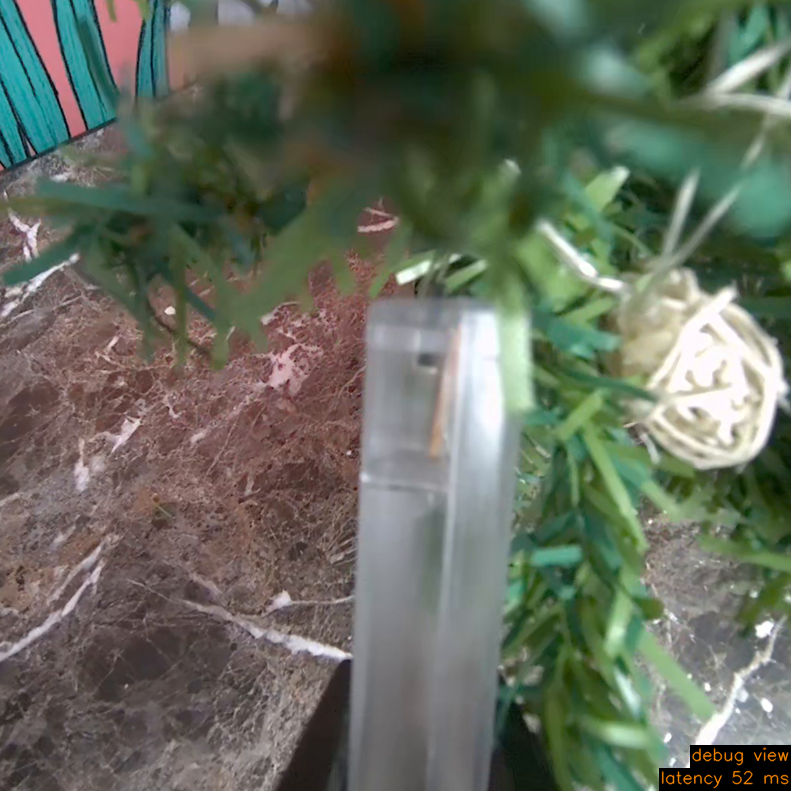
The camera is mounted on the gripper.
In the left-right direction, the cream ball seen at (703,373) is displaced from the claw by 4.8 cm right.
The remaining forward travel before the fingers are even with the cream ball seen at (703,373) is 1.2 cm.
